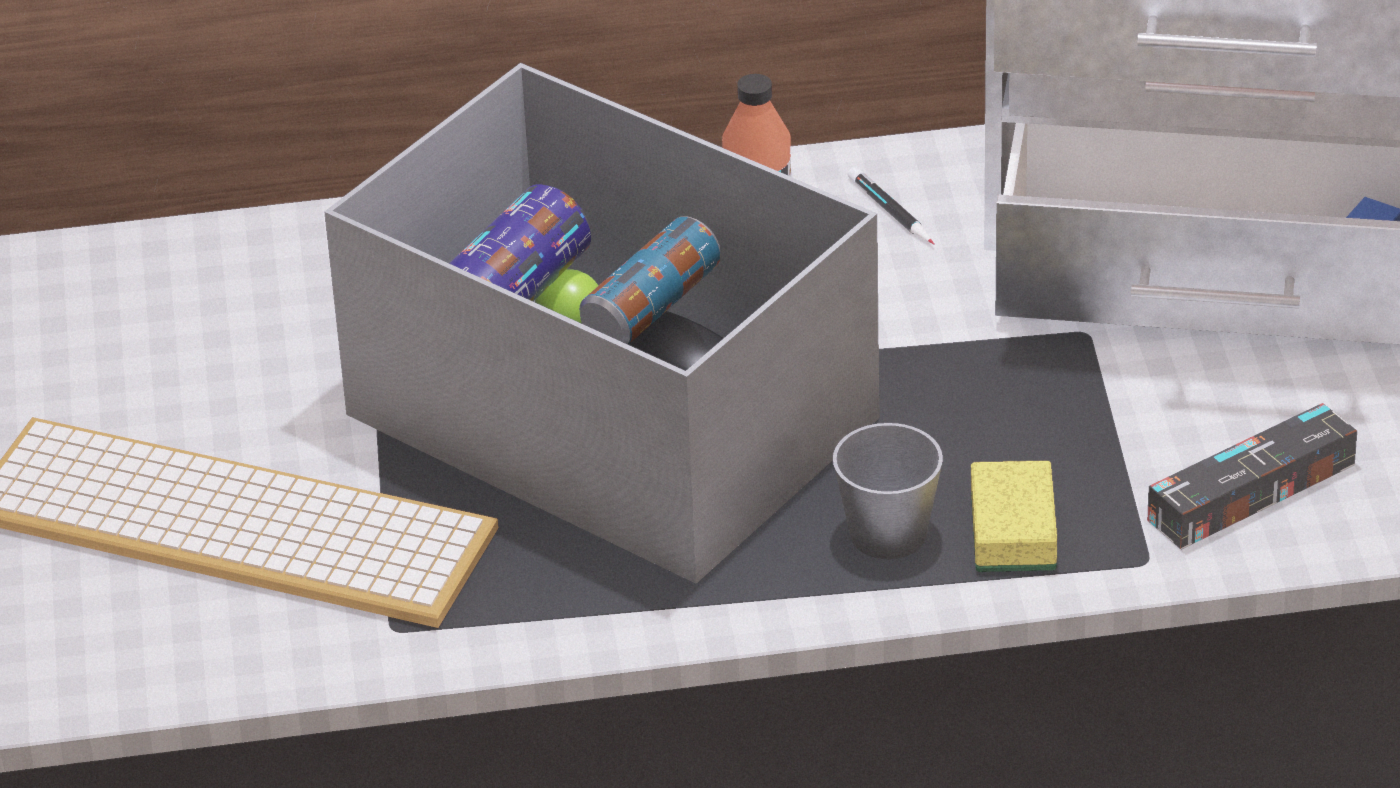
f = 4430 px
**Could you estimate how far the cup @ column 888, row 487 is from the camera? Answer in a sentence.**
The estimated depth of the cup @ column 888, row 487 from the camera is 3.70 m.

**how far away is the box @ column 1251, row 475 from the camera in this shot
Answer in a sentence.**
The camera sees the box @ column 1251, row 475 at a depth of 3.67 m.

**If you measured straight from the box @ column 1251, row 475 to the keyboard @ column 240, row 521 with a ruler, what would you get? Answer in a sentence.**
The vector from the box @ column 1251, row 475 to the keyboard @ column 240, row 521 has a length of 0.84 m.

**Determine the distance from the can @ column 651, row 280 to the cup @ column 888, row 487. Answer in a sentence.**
A string stretched from the can @ column 651, row 280 to the cup @ column 888, row 487 would measure 0.26 m.

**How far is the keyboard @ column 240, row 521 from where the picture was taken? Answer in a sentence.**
The camera depth at the keyboard @ column 240, row 521 is 3.70 m.

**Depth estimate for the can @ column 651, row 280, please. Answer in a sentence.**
The photo places the can @ column 651, row 280 at a depth of 3.68 m.

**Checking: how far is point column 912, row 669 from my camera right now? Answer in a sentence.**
The distance between the lens and point column 912, row 669 is 4.50 m.

